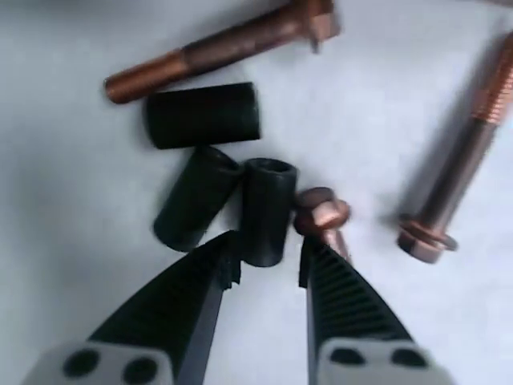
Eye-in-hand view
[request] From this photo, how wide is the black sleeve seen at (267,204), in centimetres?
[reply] Close to 1.9 cm.
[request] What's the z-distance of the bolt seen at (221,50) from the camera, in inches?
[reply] The bolt seen at (221,50) sits about 4.6 in away.
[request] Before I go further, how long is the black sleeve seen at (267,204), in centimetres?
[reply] Around 4.1 cm, longest side.
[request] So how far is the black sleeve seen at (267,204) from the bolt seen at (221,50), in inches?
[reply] Looks like 2.1 in.
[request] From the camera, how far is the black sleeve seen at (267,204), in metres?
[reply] The camera is 0.132 m from the black sleeve seen at (267,204).
